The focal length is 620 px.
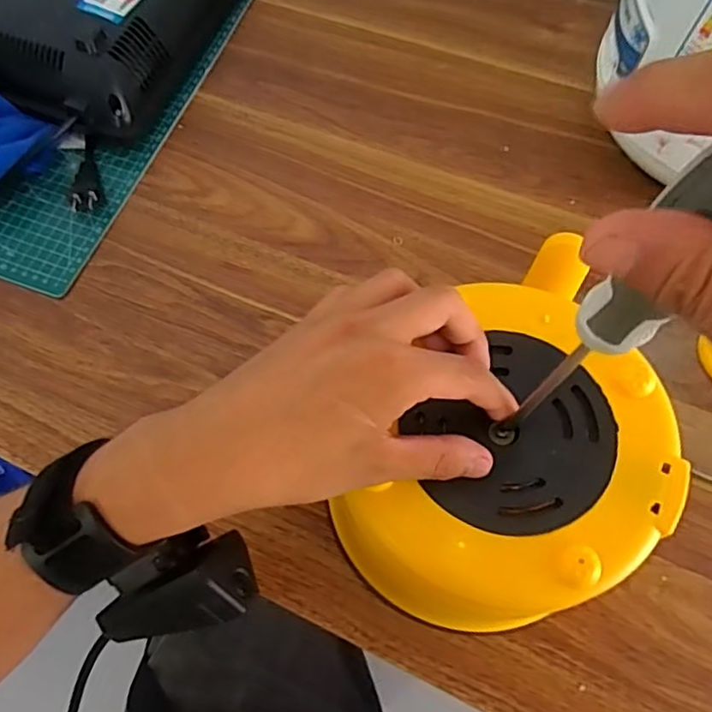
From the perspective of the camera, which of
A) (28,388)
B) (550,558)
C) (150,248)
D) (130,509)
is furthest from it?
(150,248)

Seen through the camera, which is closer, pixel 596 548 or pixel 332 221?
pixel 596 548

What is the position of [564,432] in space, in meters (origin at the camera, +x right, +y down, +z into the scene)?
(0.095, 0.035, 0.292)

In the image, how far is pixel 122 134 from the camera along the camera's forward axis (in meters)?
0.50

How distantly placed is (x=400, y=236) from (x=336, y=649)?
0.36m

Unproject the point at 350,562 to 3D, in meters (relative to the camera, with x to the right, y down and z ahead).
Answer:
(-0.004, 0.125, 0.374)

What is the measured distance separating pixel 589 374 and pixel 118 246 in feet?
1.17

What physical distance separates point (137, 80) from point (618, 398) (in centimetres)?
44.2

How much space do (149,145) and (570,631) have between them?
473 mm

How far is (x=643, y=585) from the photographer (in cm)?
37.1

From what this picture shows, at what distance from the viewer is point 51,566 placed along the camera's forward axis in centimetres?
22.5

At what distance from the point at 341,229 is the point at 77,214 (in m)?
0.21

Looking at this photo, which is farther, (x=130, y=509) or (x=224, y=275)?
(x=224, y=275)

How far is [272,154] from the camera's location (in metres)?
0.51

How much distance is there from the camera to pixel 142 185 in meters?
0.50

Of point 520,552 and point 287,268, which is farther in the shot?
point 287,268

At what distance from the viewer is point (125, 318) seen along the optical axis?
447 mm

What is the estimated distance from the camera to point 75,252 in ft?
1.54

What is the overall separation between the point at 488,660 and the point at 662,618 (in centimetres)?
10.3

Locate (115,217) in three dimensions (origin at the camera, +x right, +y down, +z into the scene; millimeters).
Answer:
(-194, -112, 483)

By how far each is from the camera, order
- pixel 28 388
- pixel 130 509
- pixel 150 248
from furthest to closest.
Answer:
pixel 150 248 → pixel 28 388 → pixel 130 509

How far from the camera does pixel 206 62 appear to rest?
0.56m

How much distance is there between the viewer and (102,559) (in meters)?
0.23
